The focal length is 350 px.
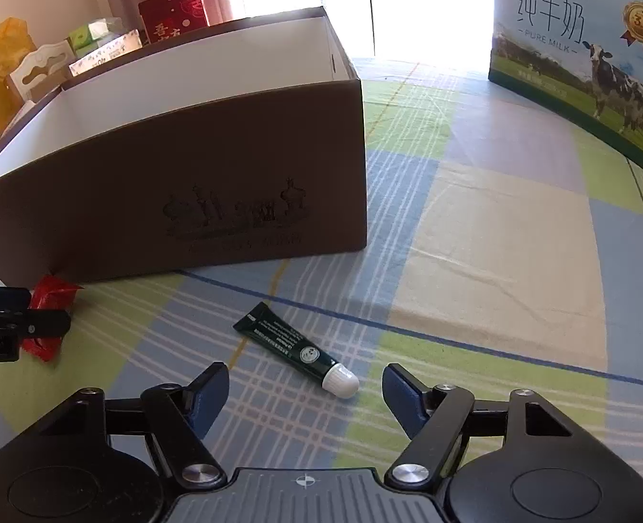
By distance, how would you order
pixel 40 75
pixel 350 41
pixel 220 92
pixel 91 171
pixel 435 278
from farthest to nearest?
1. pixel 350 41
2. pixel 40 75
3. pixel 220 92
4. pixel 435 278
5. pixel 91 171

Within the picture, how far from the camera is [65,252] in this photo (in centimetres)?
22.3

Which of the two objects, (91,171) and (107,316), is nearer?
(91,171)

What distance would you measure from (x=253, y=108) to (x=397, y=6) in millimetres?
1527

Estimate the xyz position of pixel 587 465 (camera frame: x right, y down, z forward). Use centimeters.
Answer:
(5.6, 4.0, 4.9)

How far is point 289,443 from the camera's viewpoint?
0.164 metres

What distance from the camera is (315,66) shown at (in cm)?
35.9

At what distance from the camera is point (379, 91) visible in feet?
1.355

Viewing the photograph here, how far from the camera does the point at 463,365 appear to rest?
180mm

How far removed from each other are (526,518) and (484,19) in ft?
5.287

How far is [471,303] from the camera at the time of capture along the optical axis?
203 mm

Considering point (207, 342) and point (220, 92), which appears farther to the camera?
point (220, 92)

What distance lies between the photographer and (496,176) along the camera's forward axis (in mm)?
283

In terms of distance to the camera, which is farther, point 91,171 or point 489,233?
point 489,233

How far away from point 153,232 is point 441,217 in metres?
0.201

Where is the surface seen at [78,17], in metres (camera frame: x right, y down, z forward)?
(-1.227, -1.306, 1.212)

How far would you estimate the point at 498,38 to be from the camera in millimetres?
369

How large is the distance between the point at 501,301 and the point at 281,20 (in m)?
0.340

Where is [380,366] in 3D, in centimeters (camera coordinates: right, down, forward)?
(3.2, 5.6, 18.8)

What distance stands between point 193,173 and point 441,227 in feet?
0.558

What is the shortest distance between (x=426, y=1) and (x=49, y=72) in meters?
1.577

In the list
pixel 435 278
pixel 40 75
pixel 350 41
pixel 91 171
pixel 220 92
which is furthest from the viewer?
pixel 350 41

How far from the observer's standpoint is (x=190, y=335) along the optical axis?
0.703ft
